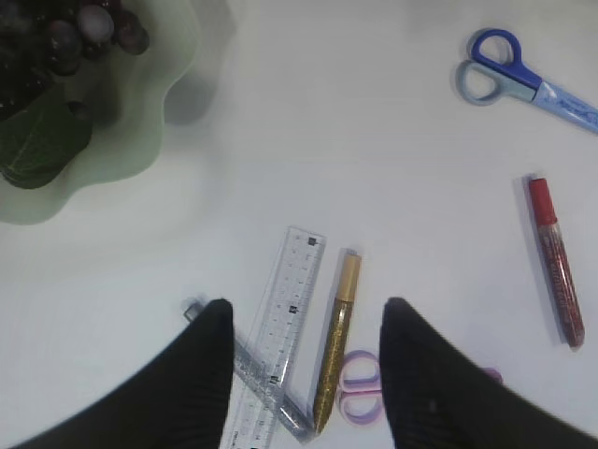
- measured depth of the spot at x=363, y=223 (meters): 0.332
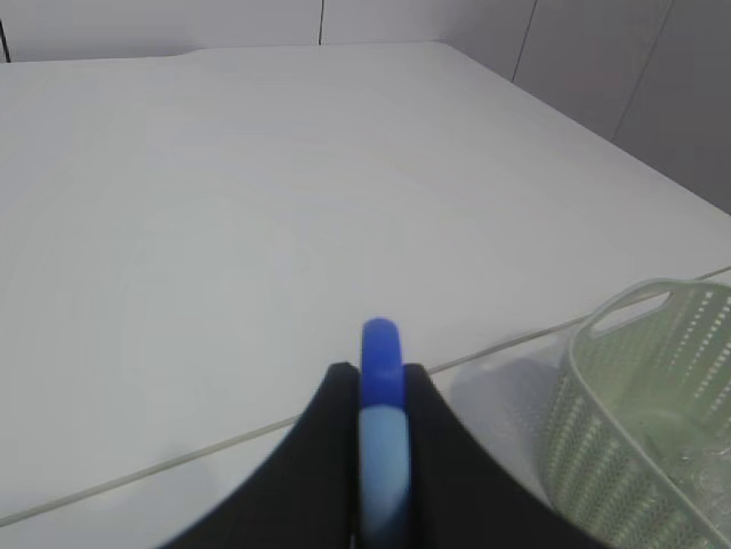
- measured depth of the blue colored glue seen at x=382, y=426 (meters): 0.089
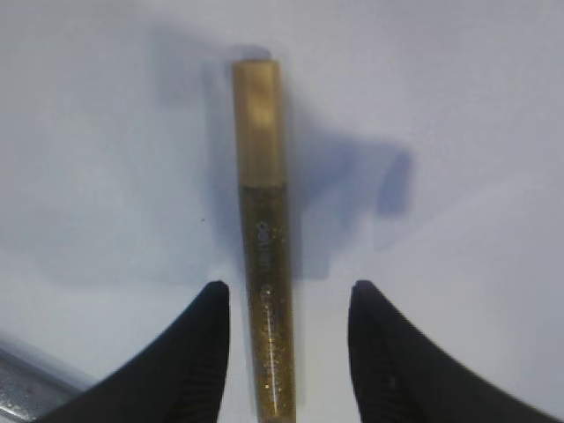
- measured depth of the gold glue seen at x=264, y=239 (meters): 0.122
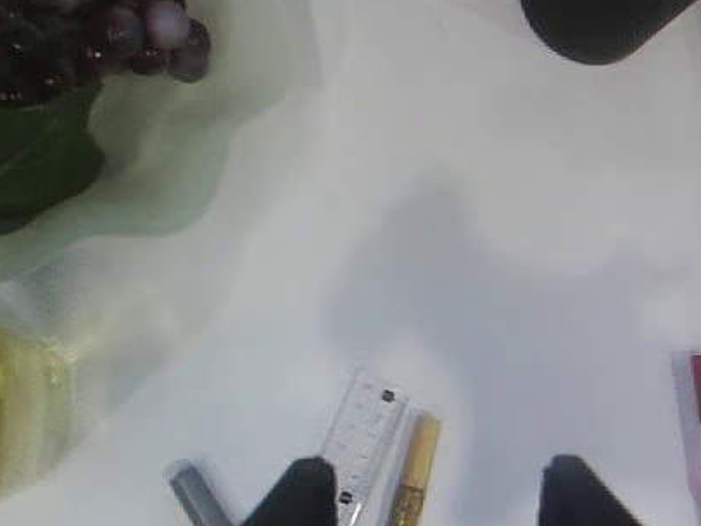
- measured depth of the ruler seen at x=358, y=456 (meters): 0.386
